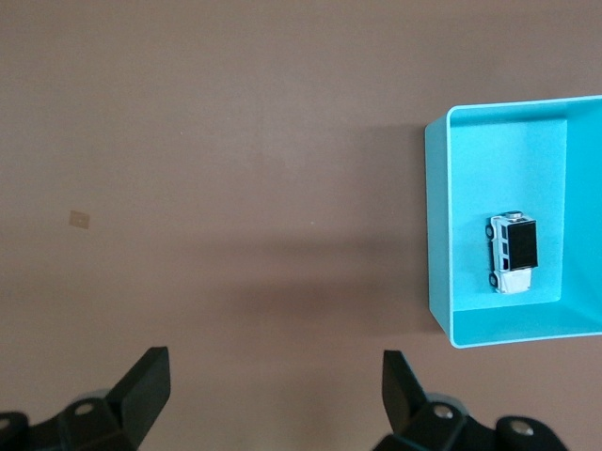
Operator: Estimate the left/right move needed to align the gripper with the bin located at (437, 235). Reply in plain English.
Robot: Best guess: 8.1 inches to the right.
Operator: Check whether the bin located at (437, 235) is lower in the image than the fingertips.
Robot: No.
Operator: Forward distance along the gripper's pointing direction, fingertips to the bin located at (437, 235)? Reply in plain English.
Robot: 14.0 inches forward.
